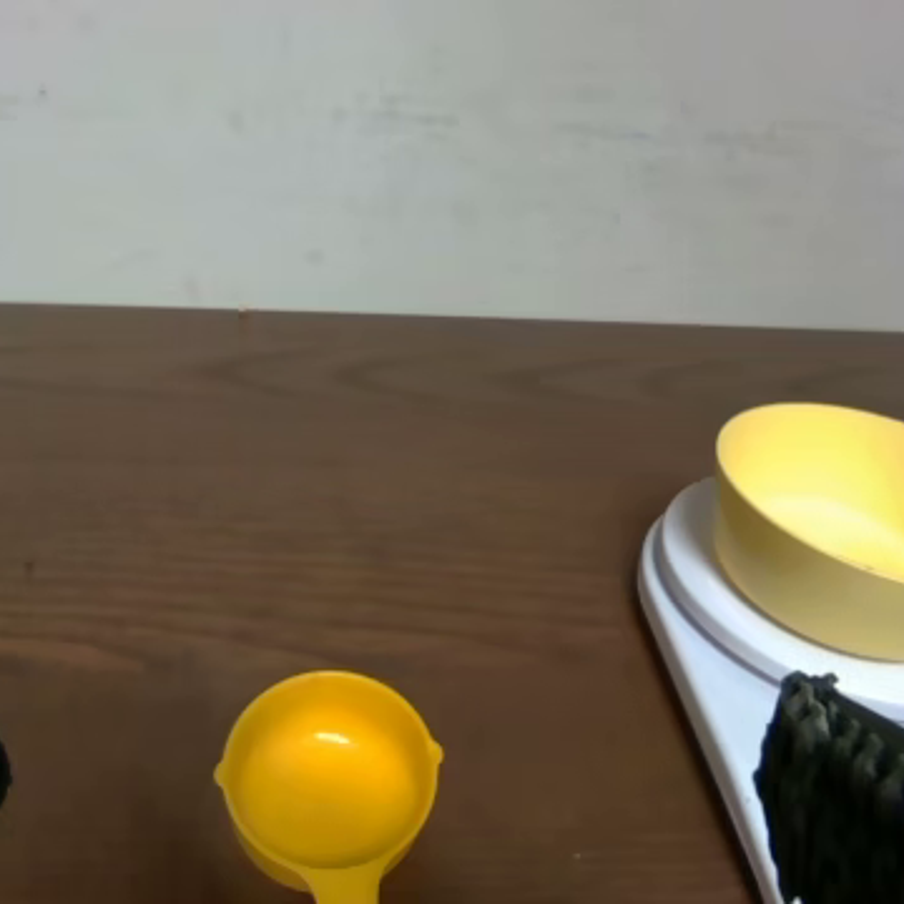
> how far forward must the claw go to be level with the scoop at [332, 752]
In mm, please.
130 millimeters.
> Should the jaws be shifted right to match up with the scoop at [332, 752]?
No.
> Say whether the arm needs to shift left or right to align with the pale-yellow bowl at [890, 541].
Right.
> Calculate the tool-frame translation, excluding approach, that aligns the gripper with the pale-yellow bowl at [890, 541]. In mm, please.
211 millimeters right, then 111 millimeters down.
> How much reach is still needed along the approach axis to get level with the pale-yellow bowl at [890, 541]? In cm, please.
21.9 centimeters.
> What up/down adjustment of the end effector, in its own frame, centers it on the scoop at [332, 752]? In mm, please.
138 millimeters down.
